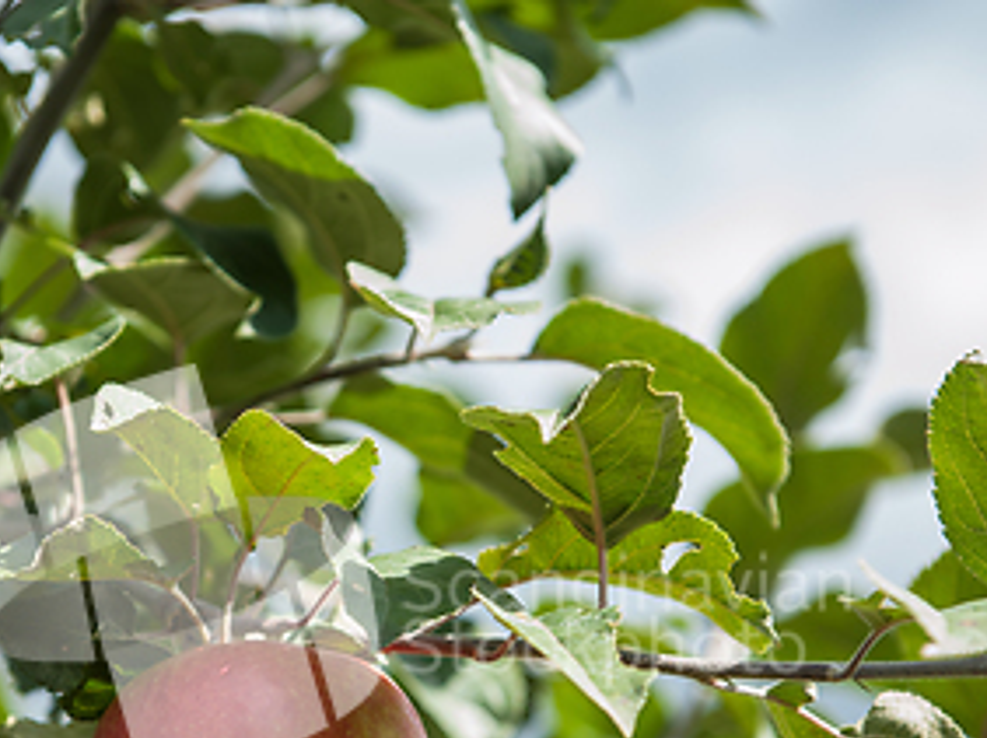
**Question:** Distance from the green leaf @ <645, 568> to the sunlit leaf @ <684, 379>?
Options: 3.8 cm | 1.3 cm | 2.2 cm | 6.4 cm
**Answer:** 6.4 cm

**Question:** Distance from the spot at <1, 197> to the spot at <208, 694>?
Options: 17.9 cm | 57.4 cm | 32.1 cm | 102.9 cm
**Answer:** 17.9 cm

**Question:** Distance from the spot at <757, 445> to the spot at <243, 722>?
Options: 9.0 cm | 15.1 cm
**Answer:** 15.1 cm

**Question:** Estimate the distance from the camera to the sunlit leaf @ <684, 379>.
Options: 21.5 cm | 45.7 cm | 10.1 cm | 4.7 cm
**Answer:** 45.7 cm

**Question:** Of the spot at <1, 197> and the spot at <208, 694>, which has the smaller depth?
Options: the spot at <1, 197> | the spot at <208, 694>
**Answer:** the spot at <208, 694>

**Question:** What's the distance to the green leaf @ <645, 568> from the camera position?
Options: 41.6 cm | 64.3 cm
**Answer:** 41.6 cm

**Question:** So how far away from us is the spot at <757, 445> in this picture?
Options: 9.6 cm | 45.6 cm | 4.4 cm | 20.9 cm
**Answer:** 45.6 cm

**Question:** In this photo, does the spot at <243, 722> lie less than 70 cm from the point the shot was taken from?
Options: No | Yes
**Answer:** Yes

